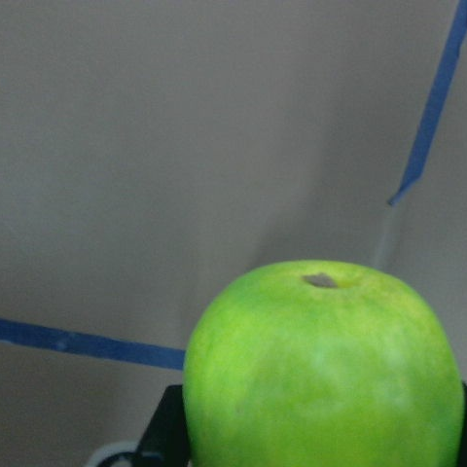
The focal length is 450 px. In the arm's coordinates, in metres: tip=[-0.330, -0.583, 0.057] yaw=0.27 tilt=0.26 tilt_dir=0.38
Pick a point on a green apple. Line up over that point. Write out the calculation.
Green apple: pixel (319, 364)
Where the gripper would land: (312, 397)
Error right in the picture: about -0.008 m
Error up in the picture: about 0.024 m
Picture right, in the arm's axes = (cos(yaw), sin(yaw)) = (cos(0.27), sin(0.27)) = (0.964, 0.267)
Picture up, in the arm's axes = (-sin(yaw), cos(yaw)) = (-0.267, 0.964)
Move = error right * picture right + error up * picture up = -0.008 * (0.964, 0.267) + 0.024 * (-0.267, 0.964) = (-0.014, 0.021) m
Goal = tip + move = (-0.330, -0.583) + (-0.014, 0.021) = (-0.344, -0.562) m
Distance to move = sqrt((-0.014)^2 + 0.021^2) = 0.025 m
Lined up before the move (within 0.02 m)? 0.025 >= 0.02, so no
